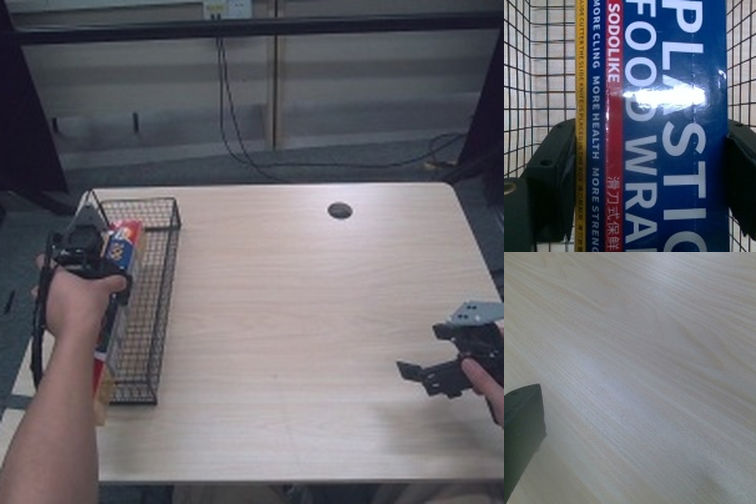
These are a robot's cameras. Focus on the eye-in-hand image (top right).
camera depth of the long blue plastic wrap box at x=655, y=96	81 mm
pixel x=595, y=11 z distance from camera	80 mm
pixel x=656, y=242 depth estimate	80 mm
